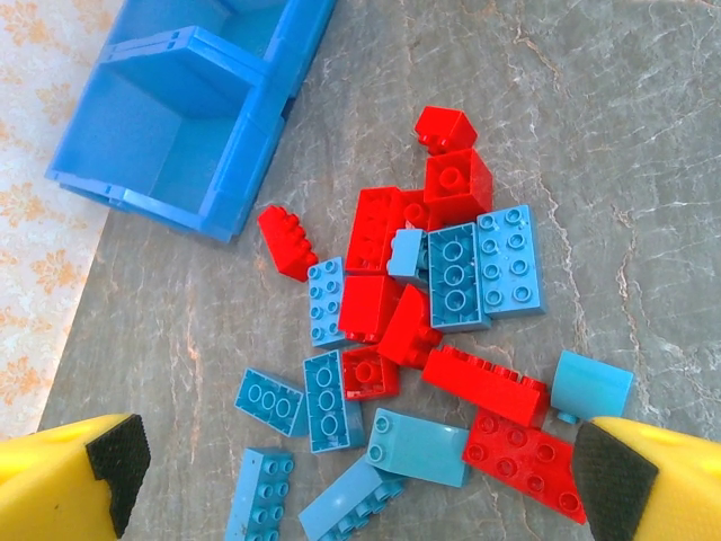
**At what distance from the camera does the legos at (x=434, y=287) appear? Measure in inches. Format: JSON**
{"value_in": 11.0}

**Camera-to-point at (x=119, y=143) range? Measure in inches. Format: JSON**
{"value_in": 20.6}

**Distance of the point at (x=43, y=257) from the lens? Measure in inches. Format: JSON**
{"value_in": 22.6}

**So how far away from us is the point at (x=470, y=187) in this picture? Measure in inches. Format: JSON**
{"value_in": 10.5}

**Tell me how far into the scene the point at (x=596, y=426) sits, measured from the camera. Measure in inches. Format: JSON**
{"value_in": 3.4}

